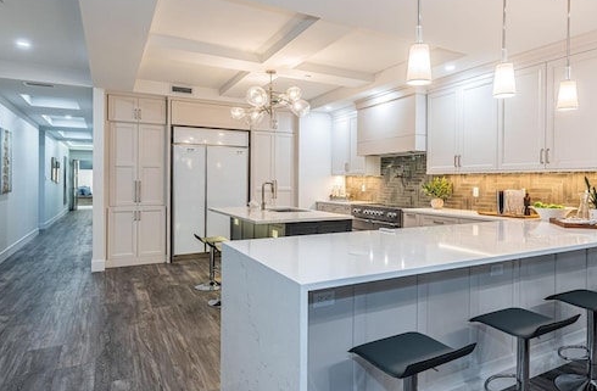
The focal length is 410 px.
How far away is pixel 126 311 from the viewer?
3.97 metres

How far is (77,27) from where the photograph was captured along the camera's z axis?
4.13 metres

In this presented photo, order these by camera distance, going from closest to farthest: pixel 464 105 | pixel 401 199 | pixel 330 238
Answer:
pixel 330 238, pixel 464 105, pixel 401 199

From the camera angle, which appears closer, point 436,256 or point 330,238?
point 436,256

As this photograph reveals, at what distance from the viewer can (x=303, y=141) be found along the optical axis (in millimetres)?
7162

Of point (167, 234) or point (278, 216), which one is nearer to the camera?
point (278, 216)

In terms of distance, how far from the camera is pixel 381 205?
19.5 feet

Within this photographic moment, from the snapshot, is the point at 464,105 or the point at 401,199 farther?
the point at 401,199

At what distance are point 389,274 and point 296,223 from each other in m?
2.56

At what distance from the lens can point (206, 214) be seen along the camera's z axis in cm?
659

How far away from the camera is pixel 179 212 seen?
21.1 feet

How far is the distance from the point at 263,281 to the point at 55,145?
13142 mm

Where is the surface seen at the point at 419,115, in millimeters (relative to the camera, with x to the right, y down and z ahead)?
(1529, -1004, 5134)

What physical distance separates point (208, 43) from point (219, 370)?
10.8 feet

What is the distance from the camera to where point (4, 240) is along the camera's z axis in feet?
21.3

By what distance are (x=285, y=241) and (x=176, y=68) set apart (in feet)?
12.9

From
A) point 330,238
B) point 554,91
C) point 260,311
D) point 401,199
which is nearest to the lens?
point 260,311

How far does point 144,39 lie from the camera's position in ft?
12.3

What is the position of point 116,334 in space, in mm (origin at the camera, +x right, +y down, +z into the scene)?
(-1460, 1125, 3367)

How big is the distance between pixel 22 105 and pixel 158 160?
2694 mm

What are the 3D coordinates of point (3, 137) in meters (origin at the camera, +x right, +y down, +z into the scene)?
(-4.29, -0.83, 6.37)

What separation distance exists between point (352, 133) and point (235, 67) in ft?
8.26

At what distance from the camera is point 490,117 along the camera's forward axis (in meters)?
4.26
